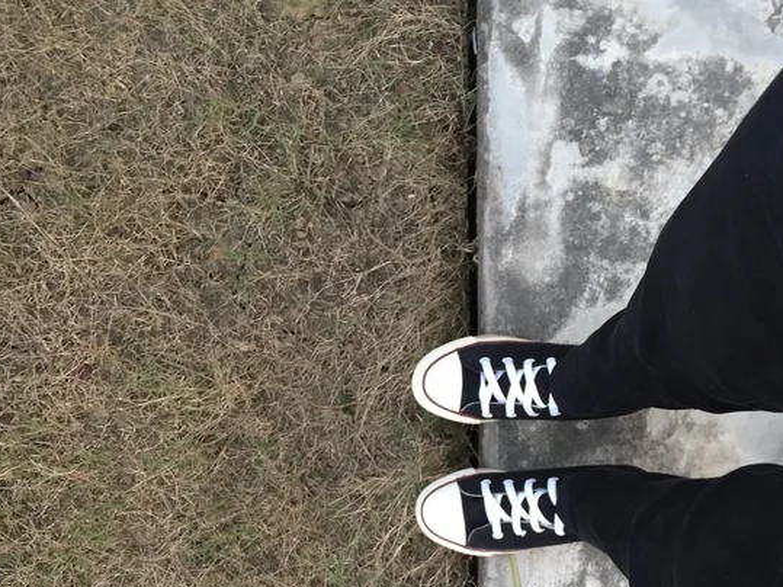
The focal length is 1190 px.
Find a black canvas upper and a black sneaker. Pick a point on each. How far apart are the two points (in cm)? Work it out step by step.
Black canvas upper: pixel (497, 363), depth: about 137.1 cm
Black sneaker: pixel (493, 512), depth: about 136.6 cm
Gap across the image: about 17.0 cm
Depth gap = 137.1 - 136.6 = 0.5 cm
Distance = sqrt(gap across the image^2 + depth gap^2) = sqrt(17.0^2 + 0.5^2) = 17.0 cm
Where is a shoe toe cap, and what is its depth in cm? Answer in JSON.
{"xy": [443, 515], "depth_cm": 137.5}
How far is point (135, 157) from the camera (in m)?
1.398
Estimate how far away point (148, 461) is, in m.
1.402
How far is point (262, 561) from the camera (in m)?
1.404
